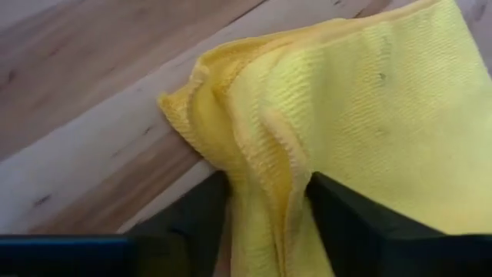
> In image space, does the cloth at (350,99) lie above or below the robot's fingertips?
Above.
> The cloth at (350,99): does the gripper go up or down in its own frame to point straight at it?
Up.
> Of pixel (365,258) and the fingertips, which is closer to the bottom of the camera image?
Pixel (365,258).
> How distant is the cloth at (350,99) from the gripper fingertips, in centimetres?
5.3 centimetres.
